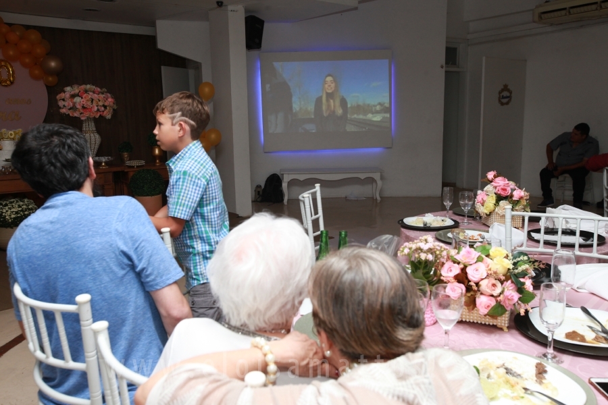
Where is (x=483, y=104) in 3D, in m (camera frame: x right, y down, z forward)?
(2.77, -1.51, 7.22)

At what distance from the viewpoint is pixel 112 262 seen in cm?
126

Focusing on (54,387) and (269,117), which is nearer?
(54,387)

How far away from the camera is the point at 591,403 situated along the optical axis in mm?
1026

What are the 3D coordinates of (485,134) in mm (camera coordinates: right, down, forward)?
(2903, -1087, 7473)

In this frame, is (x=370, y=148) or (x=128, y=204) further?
(x=370, y=148)

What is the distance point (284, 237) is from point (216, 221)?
3.30 ft

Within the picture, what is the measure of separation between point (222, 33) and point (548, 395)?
6.08 meters

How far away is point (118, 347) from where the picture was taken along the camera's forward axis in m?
1.31

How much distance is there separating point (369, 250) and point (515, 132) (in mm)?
7965

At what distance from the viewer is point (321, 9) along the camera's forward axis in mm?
6562

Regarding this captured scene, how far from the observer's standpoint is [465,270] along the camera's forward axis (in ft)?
4.80

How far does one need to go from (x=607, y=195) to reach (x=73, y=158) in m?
4.55

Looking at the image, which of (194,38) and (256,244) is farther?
(194,38)

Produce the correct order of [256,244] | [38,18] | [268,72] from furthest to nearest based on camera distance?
[268,72] > [38,18] > [256,244]

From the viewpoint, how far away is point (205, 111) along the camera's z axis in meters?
2.09

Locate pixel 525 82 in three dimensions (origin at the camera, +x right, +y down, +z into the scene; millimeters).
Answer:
(3737, -2037, 7887)

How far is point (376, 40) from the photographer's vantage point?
7.70 m

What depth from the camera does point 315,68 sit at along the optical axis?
765 centimetres

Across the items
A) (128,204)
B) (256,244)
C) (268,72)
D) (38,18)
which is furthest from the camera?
(268,72)

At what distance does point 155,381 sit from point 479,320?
1.01 metres

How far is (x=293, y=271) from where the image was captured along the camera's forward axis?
1.00m

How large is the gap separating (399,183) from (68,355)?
731cm
